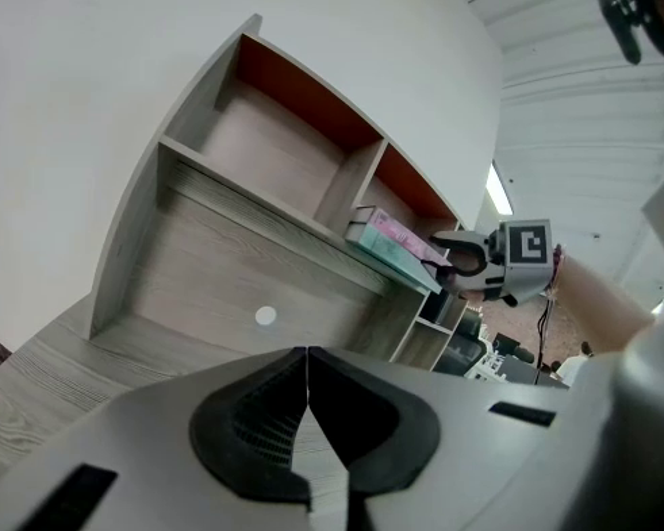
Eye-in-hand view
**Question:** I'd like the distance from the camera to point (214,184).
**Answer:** 0.324 m

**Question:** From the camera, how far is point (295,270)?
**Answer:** 0.457 m

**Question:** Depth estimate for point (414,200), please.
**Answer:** 0.525 m

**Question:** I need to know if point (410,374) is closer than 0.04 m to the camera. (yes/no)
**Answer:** no

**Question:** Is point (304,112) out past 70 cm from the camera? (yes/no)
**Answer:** no

